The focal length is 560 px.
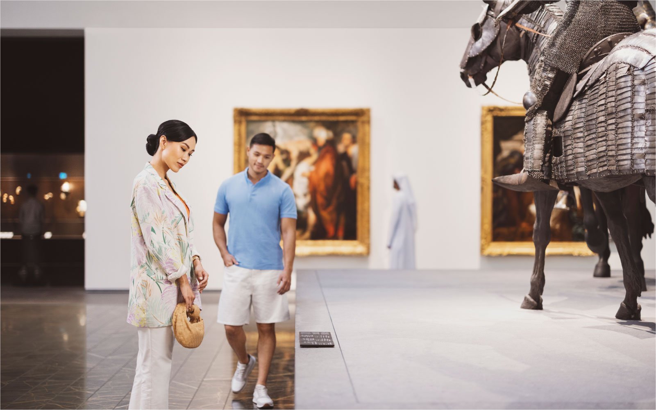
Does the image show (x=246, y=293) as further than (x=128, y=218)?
No

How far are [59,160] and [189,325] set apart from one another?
43.9 feet

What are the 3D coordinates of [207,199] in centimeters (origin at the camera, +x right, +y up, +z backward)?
(-215, 10, -999)

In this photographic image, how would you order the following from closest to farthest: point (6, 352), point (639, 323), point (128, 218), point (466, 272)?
point (639, 323), point (6, 352), point (466, 272), point (128, 218)

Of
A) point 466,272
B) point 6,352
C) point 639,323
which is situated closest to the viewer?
point 639,323

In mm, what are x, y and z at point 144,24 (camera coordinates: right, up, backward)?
(-3246, 3196, -9883)

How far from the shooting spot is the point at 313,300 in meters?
4.68

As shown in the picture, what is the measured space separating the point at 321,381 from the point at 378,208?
775 cm

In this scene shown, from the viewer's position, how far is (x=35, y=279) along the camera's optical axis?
461 inches

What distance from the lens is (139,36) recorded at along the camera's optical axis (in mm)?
9992

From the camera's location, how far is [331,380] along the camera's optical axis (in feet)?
8.14

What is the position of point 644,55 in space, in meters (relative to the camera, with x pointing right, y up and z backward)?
(1.73, 0.82, -3.06)

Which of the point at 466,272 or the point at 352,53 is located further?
the point at 352,53

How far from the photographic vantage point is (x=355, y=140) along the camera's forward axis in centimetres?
1009

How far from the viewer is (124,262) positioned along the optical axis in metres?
10.0

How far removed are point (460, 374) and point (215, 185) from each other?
790 centimetres

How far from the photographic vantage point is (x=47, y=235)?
48.4 ft

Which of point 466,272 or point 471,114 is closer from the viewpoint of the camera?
point 466,272

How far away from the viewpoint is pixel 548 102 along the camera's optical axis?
3838 mm

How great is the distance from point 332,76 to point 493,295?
6.06m

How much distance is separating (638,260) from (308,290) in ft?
10.9

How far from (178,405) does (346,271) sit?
11.2 ft

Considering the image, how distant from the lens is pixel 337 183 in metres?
10.1
